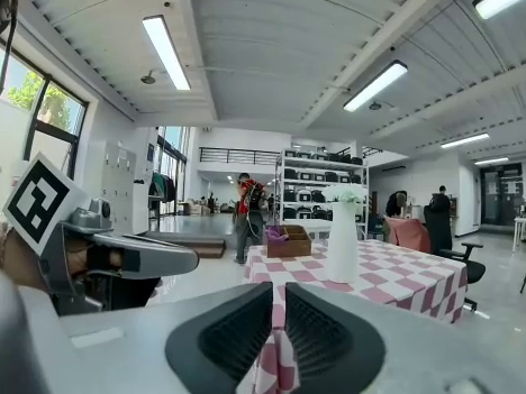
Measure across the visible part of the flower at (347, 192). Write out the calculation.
True size: about 12.7 cm
Opposite edges: (323, 191), (366, 194)
Apparent size = sqrt((366 - 323)^2 + (194 - 191)^2) = 43 px
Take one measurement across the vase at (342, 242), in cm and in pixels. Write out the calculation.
True size: about 8.1 cm
Opposite edges: (328, 242), (356, 242)
Apparent size = 356 - 328 = 28 px
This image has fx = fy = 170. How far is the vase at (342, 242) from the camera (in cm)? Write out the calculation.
Depth = focal length * true size / apparent size = 170 * 8.1 / 28 = 49.2 cm
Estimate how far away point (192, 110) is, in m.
3.090
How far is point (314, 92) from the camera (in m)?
2.567
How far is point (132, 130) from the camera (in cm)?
285.6
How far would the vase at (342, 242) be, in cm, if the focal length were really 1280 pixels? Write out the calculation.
Depth = focal length * true size / apparent size = 1280 * 8.1 / 28 = 370.3 cm
